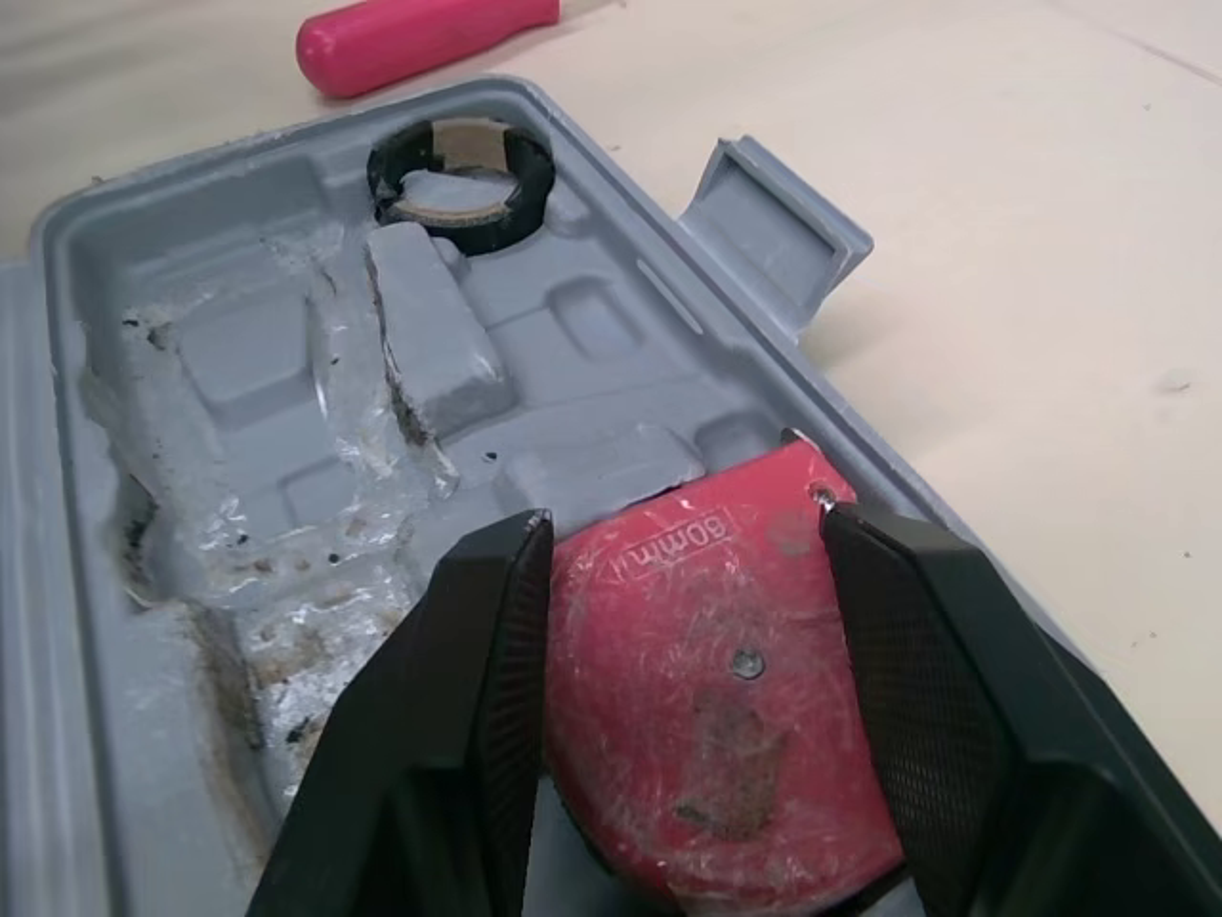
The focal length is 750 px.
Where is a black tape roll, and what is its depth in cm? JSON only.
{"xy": [455, 144], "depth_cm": 19.2}
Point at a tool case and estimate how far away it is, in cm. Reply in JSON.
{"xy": [226, 511], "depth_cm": 13.8}
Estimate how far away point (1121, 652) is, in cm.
12.4
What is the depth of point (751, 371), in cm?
14.6
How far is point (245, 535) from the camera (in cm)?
13.4
